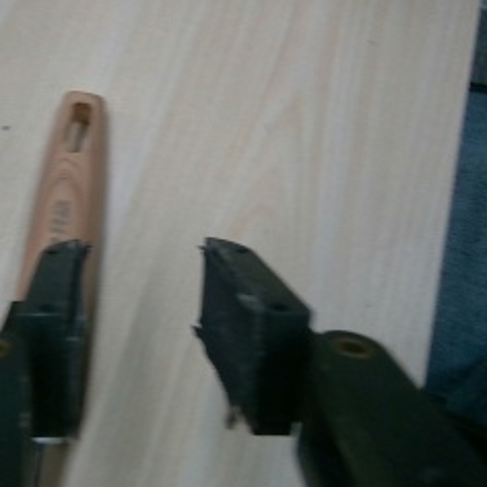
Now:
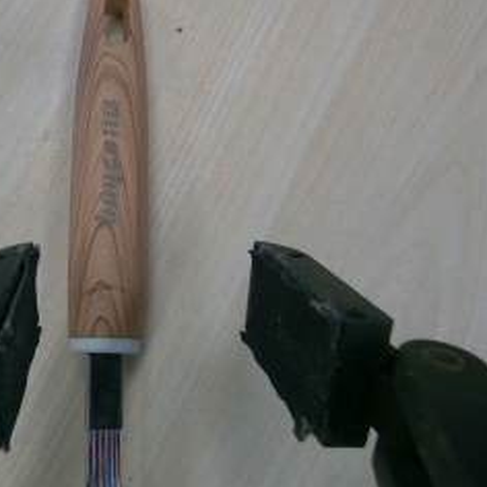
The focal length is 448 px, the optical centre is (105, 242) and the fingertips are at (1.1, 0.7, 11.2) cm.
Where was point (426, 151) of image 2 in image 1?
[232, 201]
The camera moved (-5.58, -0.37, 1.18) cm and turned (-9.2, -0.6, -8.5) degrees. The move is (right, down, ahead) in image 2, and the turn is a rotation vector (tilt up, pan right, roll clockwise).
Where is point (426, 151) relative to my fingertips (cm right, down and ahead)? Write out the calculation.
Same point in image 1: (232, 201)
Lens distortion: small
Without the rotation = (232, 201) rotated by (9.2, 0.6, 8.5) degrees = (251, 147)
Parallax in x = 251 − 426 = -175 px
Pixels from centre = 251 − 105 = 146 px
Depth = (focal length × move right − pixels from centre × move ahead) ÷ parallax = (448 × (-5.58) − 146 × 1.18) ÷ (-175) = (-2499.84 − 172.28) ÷ (-175) = -2672.12 ÷ (-175) = 15.3 cm
Right of the camera = (x − centre x) × depth ÷ focal length = (426 − 105) × 15.3 ÷ 448 = 11.0 cm
Down from the camera = (y − centre y) × depth ÷ focal length = (151 − 242) × 15.3 ÷ 448 = -3.1 cm
From the fingertips = (right, down, depth) − fingertips = (11.0, -3.1, 15.3) − (1.1, 0.7, 11.2) = (9.9, -3.8, 4.1) cm
Between the fingers? no
